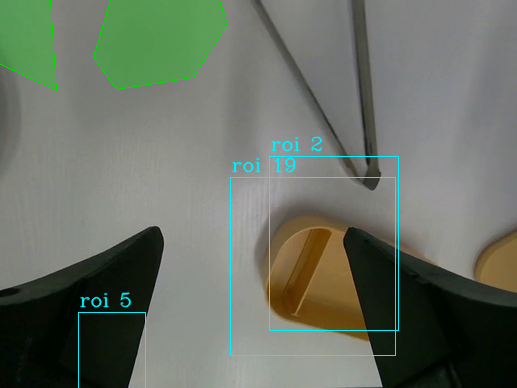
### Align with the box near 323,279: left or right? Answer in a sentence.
For the box near 323,279, it's right.

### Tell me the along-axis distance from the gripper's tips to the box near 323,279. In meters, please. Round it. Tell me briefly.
0.07 meters more.

